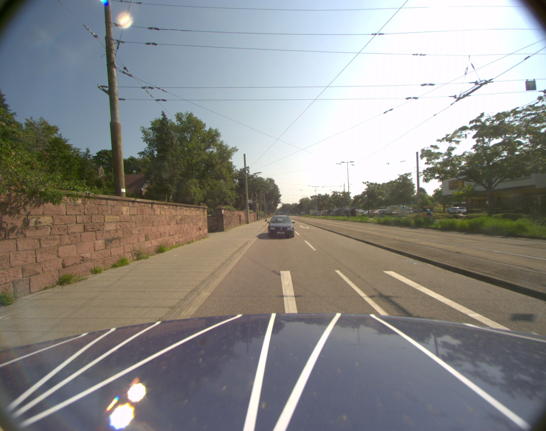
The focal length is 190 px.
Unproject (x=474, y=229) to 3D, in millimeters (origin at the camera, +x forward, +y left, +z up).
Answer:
(11093, -11614, -670)

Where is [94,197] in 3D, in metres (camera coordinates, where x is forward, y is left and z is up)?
(4.65, 4.35, 0.49)

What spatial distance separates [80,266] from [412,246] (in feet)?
38.0

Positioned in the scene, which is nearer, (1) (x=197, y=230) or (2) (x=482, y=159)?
(1) (x=197, y=230)

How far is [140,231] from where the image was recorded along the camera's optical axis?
632cm

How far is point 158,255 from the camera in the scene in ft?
23.7

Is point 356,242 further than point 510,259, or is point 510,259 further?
point 356,242

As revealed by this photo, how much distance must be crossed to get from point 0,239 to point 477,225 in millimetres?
18076

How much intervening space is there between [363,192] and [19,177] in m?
55.9

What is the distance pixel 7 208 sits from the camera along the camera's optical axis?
3214 millimetres

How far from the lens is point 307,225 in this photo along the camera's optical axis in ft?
89.0

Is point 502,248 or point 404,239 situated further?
point 404,239

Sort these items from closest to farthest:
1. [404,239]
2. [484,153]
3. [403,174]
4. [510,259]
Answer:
[510,259], [404,239], [484,153], [403,174]

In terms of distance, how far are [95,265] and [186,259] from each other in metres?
2.39

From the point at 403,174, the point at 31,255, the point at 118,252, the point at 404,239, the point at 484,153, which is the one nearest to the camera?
the point at 31,255

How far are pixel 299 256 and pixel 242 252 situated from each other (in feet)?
7.88

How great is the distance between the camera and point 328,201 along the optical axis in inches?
2721

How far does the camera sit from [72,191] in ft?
12.6

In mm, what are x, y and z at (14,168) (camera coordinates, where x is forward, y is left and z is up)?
(2965, 4024, 768)

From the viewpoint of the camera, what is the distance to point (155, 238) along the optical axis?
7.05 metres

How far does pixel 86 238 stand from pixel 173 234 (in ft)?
12.1

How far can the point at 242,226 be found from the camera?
24.3 m

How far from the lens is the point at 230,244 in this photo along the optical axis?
9886mm
